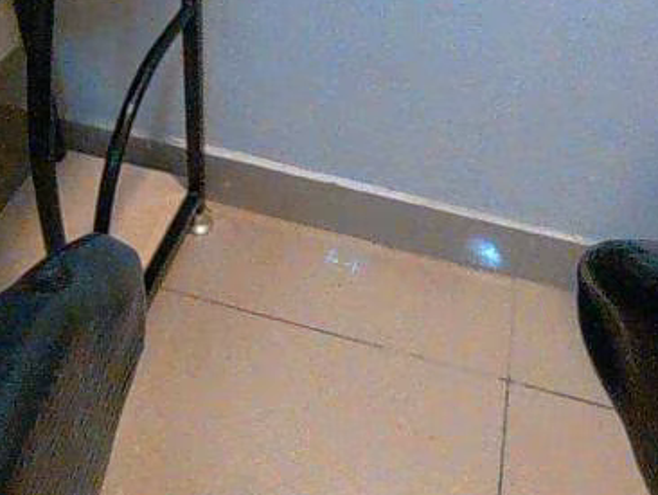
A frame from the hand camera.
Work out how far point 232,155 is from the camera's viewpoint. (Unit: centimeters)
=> 113.2 centimeters.
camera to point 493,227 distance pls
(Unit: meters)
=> 1.084 meters.
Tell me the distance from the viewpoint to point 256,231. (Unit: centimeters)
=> 113.1 centimeters.
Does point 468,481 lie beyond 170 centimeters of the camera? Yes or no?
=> No.
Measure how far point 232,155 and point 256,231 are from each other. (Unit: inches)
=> 4.9 inches.
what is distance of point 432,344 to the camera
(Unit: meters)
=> 1.031 meters.
